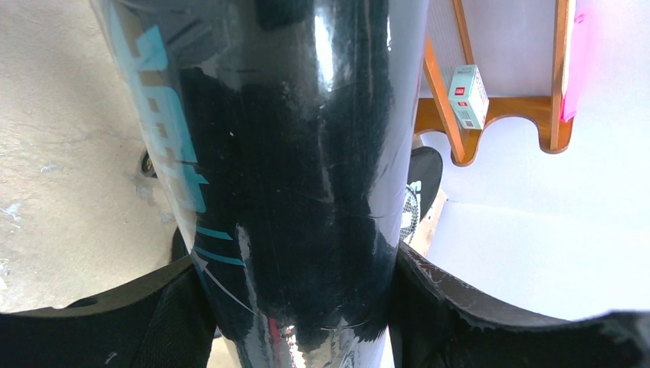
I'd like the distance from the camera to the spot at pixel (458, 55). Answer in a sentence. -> The distance between the lens and the spot at pixel (458, 55) is 52.5 cm.
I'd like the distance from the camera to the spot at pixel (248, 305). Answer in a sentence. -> The distance between the lens and the spot at pixel (248, 305) is 8.9 cm.
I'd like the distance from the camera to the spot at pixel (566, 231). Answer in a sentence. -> The distance between the lens and the spot at pixel (566, 231) is 88.9 cm.
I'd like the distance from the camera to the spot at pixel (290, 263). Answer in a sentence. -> The distance between the lens and the spot at pixel (290, 263) is 8.0 cm.
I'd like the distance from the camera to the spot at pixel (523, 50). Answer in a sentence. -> The distance between the lens and the spot at pixel (523, 50) is 51.5 cm.
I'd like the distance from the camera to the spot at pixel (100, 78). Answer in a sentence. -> The distance between the lens and the spot at pixel (100, 78) is 27.0 cm.
